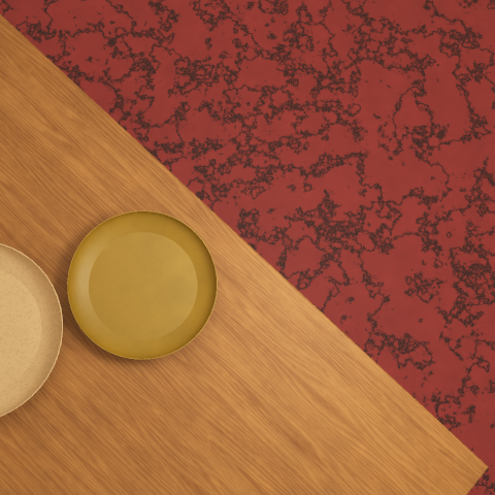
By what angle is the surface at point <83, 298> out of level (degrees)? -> 25 degrees
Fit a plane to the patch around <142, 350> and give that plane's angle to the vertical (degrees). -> 59 degrees
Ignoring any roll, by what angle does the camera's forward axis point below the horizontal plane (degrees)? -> 77 degrees
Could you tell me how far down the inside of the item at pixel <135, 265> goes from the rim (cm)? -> 2.1 centimetres
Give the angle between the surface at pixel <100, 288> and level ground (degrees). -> 0 degrees
